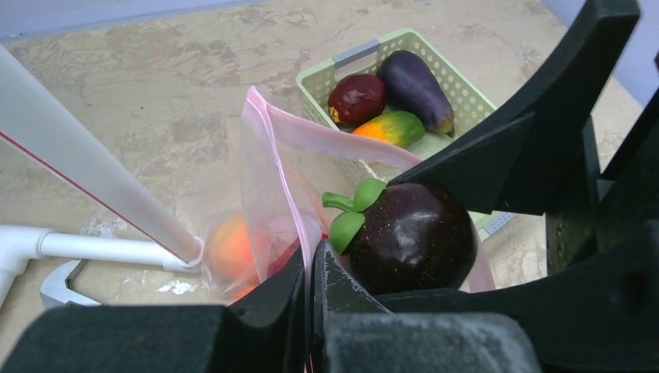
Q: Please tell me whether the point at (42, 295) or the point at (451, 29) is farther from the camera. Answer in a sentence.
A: As for the point at (42, 295) and the point at (451, 29), the farther away is the point at (451, 29).
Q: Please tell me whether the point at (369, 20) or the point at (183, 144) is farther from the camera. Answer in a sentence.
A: As for the point at (369, 20) and the point at (183, 144), the farther away is the point at (369, 20).
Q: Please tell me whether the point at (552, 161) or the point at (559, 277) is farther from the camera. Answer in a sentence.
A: As for the point at (552, 161) and the point at (559, 277), the farther away is the point at (552, 161).
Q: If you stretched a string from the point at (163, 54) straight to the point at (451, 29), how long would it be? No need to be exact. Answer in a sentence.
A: The actual distance between the point at (163, 54) and the point at (451, 29) is close to 510 mm.
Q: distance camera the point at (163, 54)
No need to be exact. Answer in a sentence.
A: The point at (163, 54) has a depth from the camera of 517 mm.
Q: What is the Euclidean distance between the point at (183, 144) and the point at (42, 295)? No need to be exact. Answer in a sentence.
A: The actual distance between the point at (183, 144) and the point at (42, 295) is close to 226 mm.
